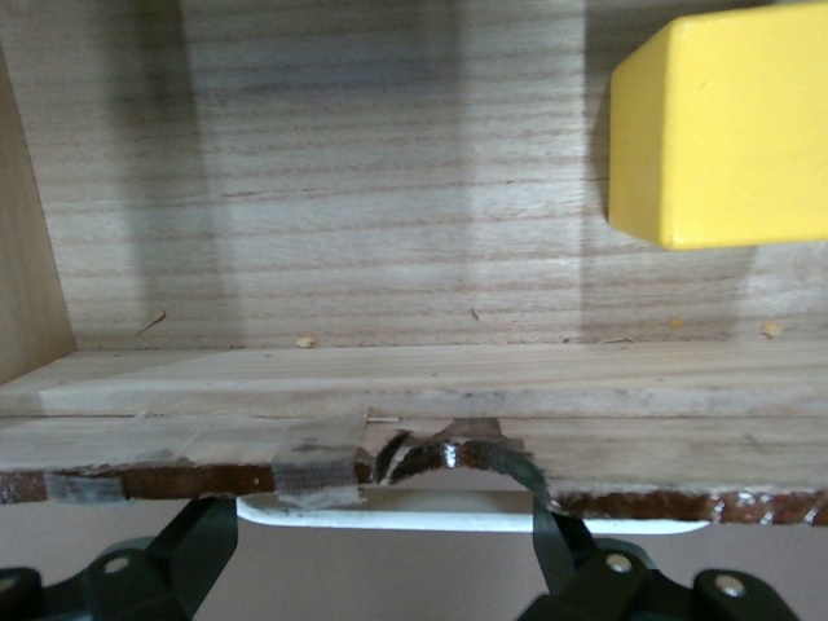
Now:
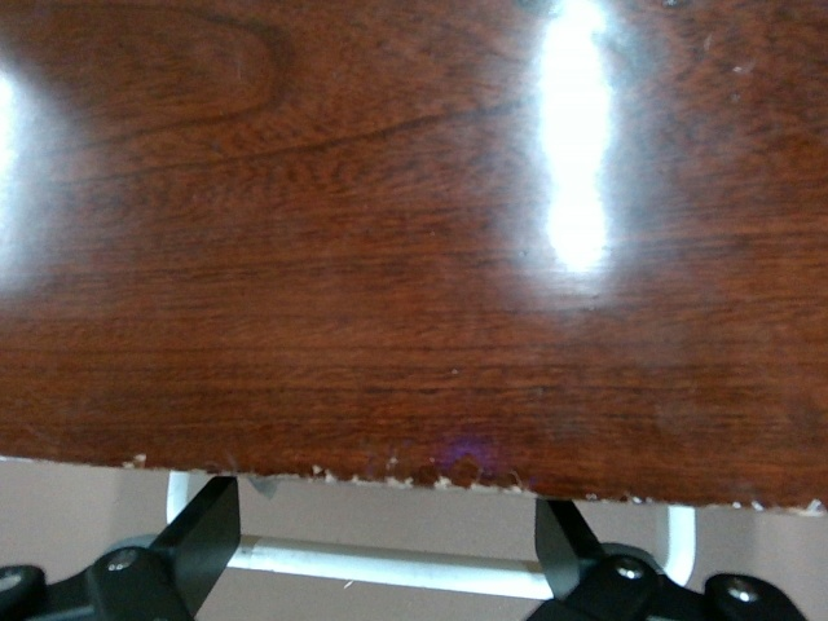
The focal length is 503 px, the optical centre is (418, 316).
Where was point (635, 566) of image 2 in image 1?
on the gripper
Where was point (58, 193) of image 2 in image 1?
out of view
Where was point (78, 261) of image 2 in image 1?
out of view
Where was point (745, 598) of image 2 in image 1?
on the gripper
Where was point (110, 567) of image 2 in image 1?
on the gripper
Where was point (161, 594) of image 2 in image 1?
on the gripper
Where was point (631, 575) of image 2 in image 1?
on the gripper
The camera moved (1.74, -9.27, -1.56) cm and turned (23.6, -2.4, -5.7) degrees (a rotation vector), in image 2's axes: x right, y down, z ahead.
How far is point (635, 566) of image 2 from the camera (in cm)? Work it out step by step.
Match in image 1: it moves with the camera, so can't triangulate
Depth: about 10.3 cm
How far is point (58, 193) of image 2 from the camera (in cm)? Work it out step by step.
Match in image 1: out of view, so can't triangulate
Depth: about 13.4 cm
